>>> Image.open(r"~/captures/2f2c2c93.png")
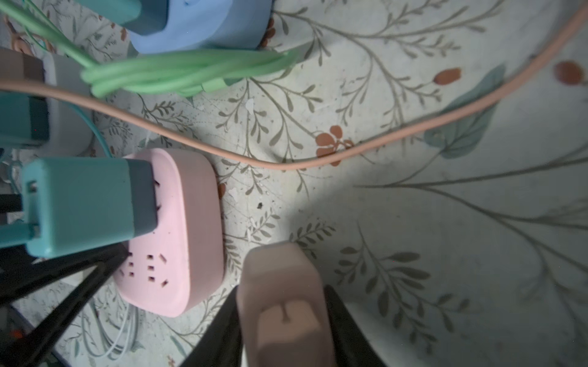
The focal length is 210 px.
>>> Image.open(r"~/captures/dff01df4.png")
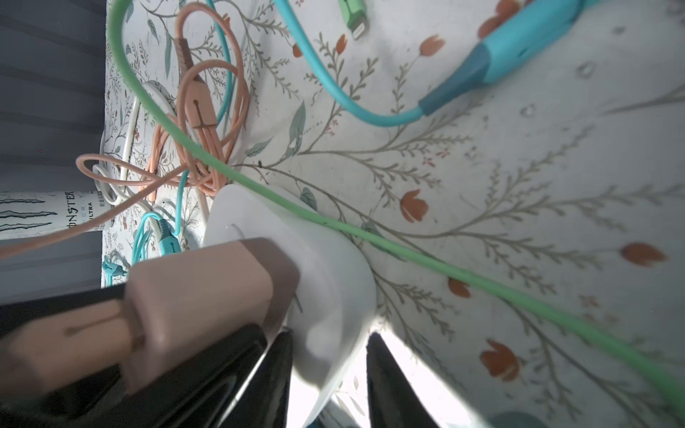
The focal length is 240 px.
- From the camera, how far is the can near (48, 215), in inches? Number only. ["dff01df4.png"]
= 12.3
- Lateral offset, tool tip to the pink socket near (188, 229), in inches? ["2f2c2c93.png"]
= left: 2.1
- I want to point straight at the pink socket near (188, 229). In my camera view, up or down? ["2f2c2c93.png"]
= up
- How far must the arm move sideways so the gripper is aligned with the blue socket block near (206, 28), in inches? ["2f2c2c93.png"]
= left: 1.4
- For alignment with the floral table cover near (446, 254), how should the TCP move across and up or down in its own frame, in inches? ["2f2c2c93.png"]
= right: 2.5 / up: 1.0
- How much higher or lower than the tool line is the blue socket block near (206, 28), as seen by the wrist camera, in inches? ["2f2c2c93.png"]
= up: 4.1
